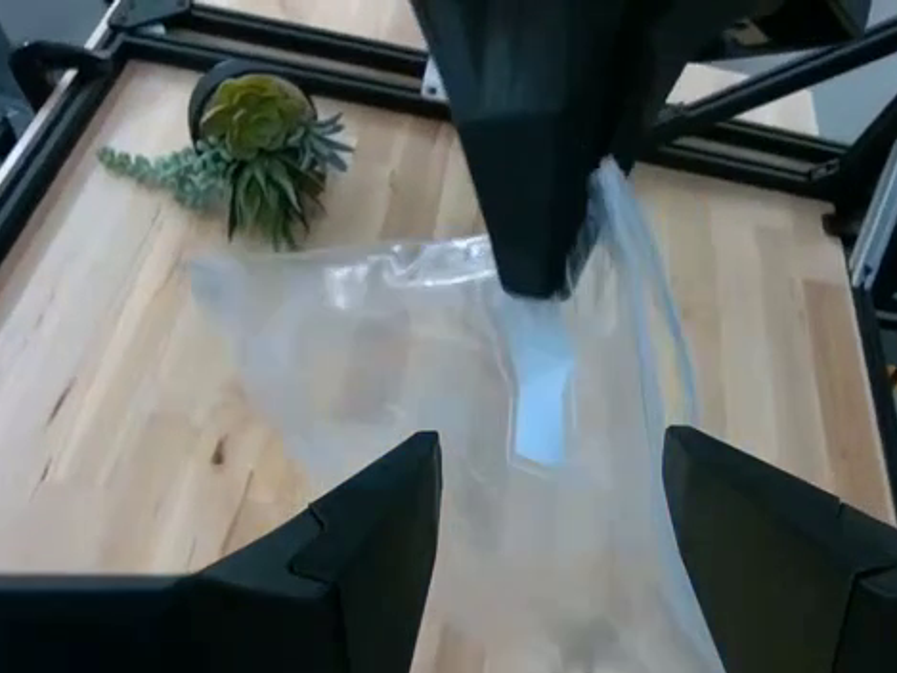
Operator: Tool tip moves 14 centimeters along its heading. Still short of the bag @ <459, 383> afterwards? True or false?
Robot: True
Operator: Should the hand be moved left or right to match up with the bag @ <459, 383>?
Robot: Going by the photo, left.
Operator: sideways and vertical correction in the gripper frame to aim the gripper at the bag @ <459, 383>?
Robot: The gripper should go 4.4 centimeters left and 13.5 centimeters down.
